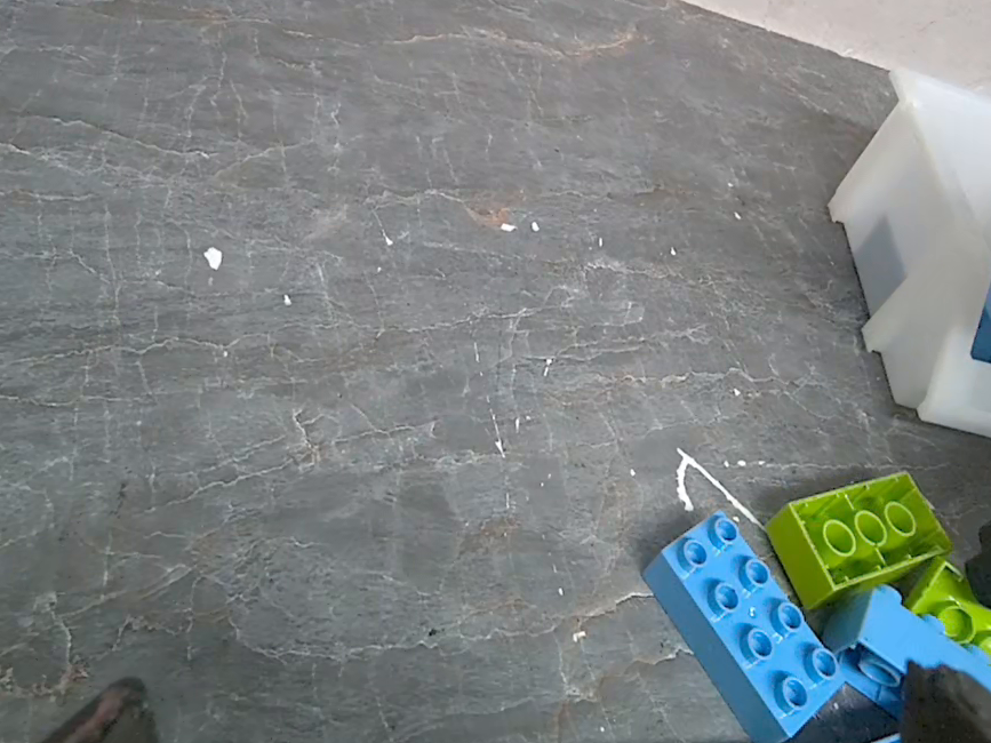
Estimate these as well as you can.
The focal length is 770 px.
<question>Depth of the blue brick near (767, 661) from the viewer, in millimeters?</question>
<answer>247</answer>
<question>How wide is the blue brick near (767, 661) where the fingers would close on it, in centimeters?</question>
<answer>3.6</answer>
